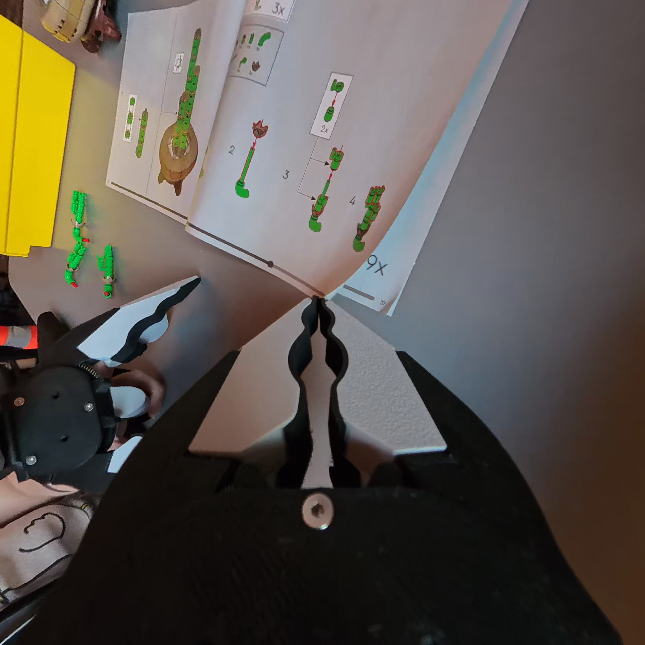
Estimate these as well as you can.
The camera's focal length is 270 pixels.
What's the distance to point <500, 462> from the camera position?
Close to 2.4 inches.
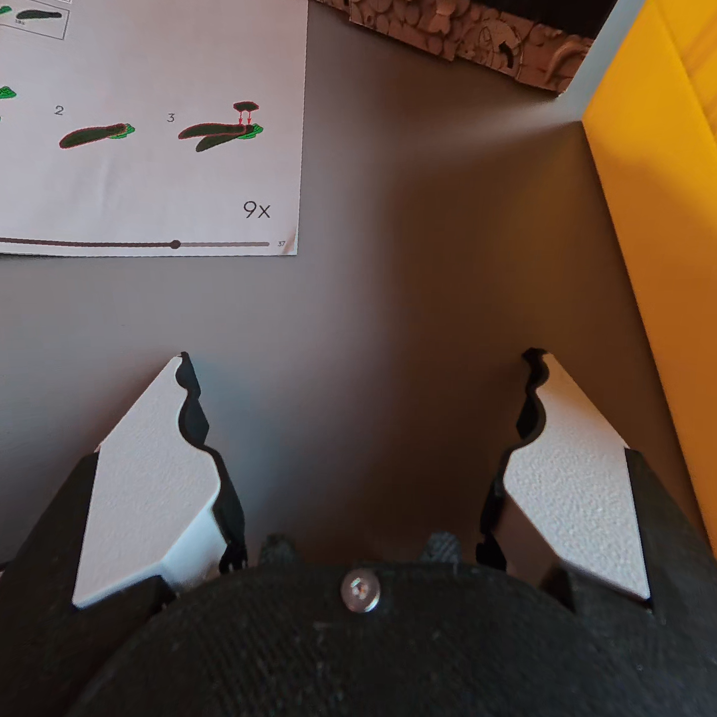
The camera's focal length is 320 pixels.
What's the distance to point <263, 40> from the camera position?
Close to 7.4 inches.
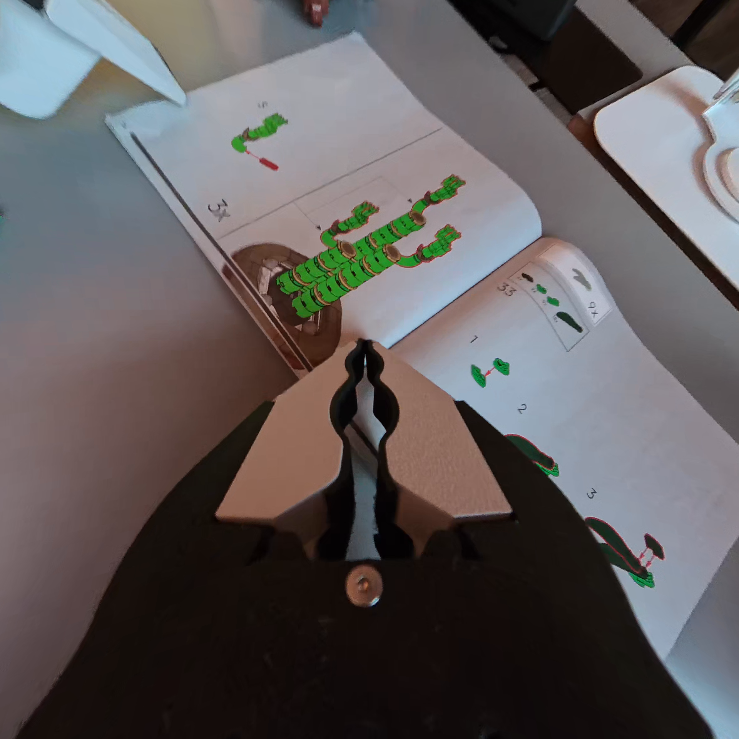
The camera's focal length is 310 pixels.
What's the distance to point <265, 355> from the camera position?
Close to 6.0 inches.
